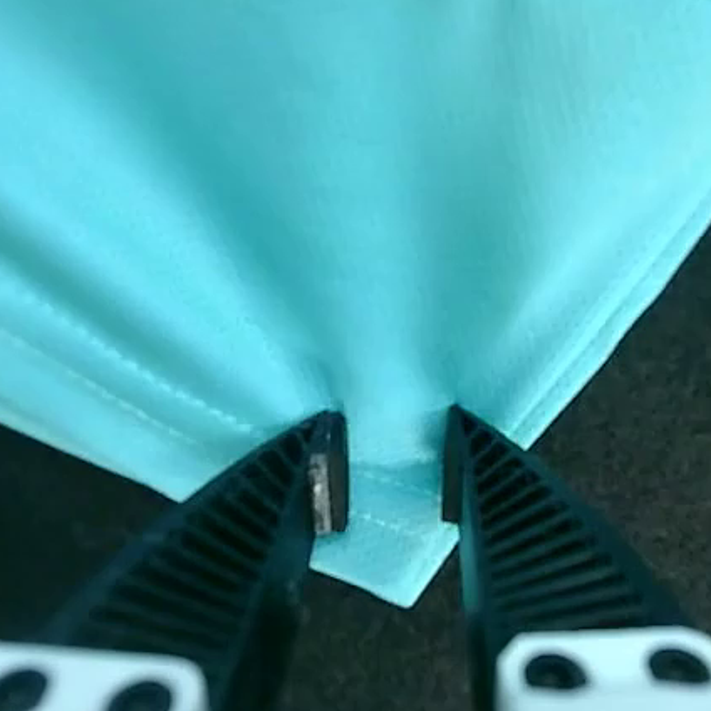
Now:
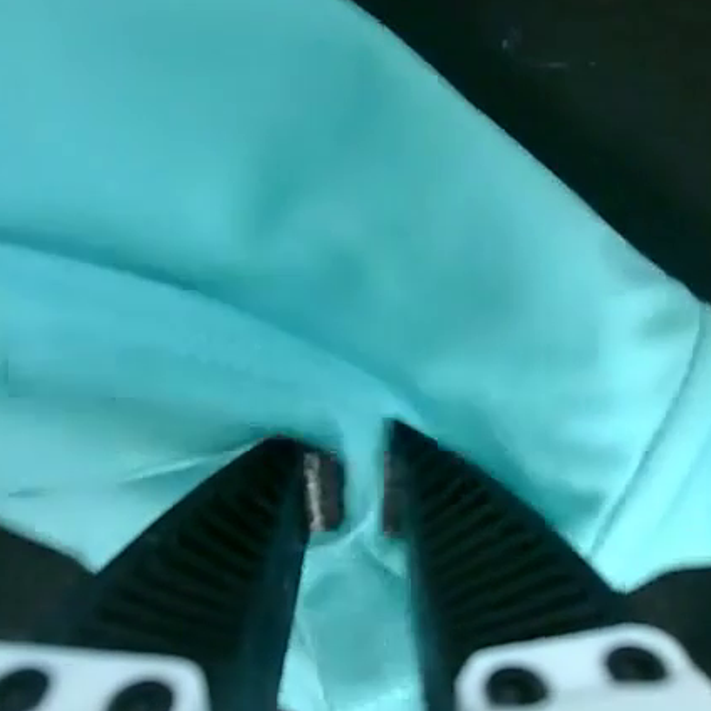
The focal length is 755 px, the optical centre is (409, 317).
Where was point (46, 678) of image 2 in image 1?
on the gripper
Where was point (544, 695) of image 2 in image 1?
on the gripper
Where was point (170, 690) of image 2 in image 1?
on the gripper
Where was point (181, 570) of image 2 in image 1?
on the gripper
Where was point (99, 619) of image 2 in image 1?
on the gripper
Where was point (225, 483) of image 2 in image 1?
on the gripper
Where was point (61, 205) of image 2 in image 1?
out of view
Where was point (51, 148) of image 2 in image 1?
out of view
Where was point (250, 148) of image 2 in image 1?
out of view
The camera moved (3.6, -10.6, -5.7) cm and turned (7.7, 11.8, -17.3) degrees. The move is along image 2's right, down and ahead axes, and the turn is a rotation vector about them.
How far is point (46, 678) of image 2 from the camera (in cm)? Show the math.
Same point in image 1: it moves with the camera, so can't triangulate
Estimated depth ~ 7.3 cm
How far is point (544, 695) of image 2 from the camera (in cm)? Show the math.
Same point in image 1: it moves with the camera, so can't triangulate
Estimated depth ~ 7.3 cm
